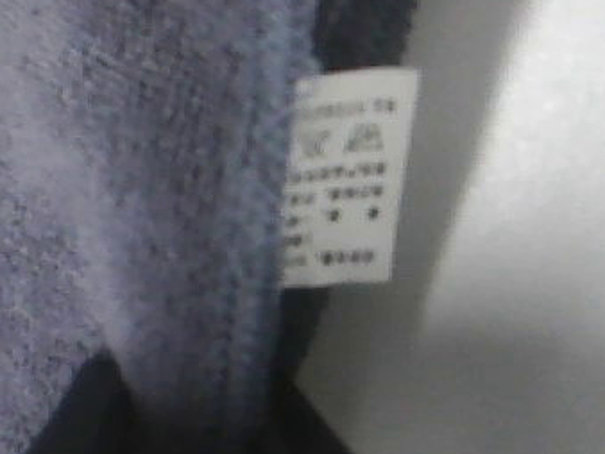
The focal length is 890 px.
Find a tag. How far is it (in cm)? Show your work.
Location: (351, 115)
Endpoints: (333, 283), (359, 70)
Size in pixels = sqrt((359 - 333)^2 + (283 - 70)^2) = 215 px
Actual size ≈ 2.3 cm
Depth = focal length * actual size / size in pixels = 890 * 2.3 / 215 = 9.5 cm
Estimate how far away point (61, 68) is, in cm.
10.8
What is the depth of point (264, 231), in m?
0.09
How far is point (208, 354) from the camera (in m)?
0.10
